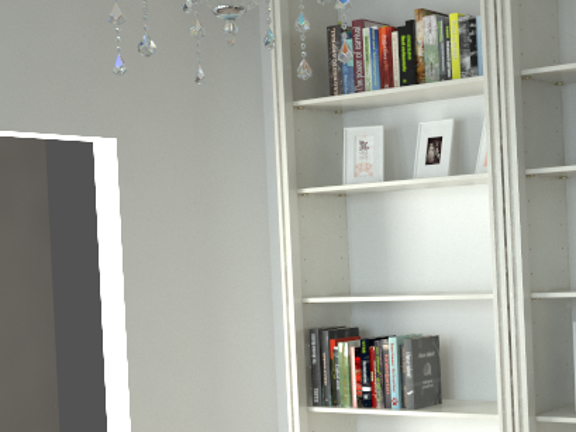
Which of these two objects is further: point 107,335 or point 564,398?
point 107,335

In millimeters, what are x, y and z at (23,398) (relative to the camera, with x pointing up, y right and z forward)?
(-896, -1284, 6216)

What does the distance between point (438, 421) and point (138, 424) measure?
1.11 metres

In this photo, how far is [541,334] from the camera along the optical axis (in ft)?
13.6

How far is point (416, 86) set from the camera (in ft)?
14.3

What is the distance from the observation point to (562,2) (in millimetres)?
4344

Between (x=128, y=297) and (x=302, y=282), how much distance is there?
64 cm

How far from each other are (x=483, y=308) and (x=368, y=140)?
769 mm

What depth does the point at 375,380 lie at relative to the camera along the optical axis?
4.52m

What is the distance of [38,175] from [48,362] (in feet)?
3.06

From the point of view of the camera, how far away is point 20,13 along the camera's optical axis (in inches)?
169

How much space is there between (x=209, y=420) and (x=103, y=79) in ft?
4.45

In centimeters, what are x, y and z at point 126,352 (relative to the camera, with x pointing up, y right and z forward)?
(-49, -58, 457)

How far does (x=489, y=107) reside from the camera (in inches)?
161

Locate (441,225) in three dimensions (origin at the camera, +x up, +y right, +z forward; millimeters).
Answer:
(-37, 577, 4667)

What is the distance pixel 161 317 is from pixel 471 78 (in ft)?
4.81

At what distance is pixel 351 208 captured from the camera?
195 inches

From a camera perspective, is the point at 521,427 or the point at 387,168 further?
the point at 387,168

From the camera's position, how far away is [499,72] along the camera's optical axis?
4.09m

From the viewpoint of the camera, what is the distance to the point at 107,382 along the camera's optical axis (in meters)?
4.63
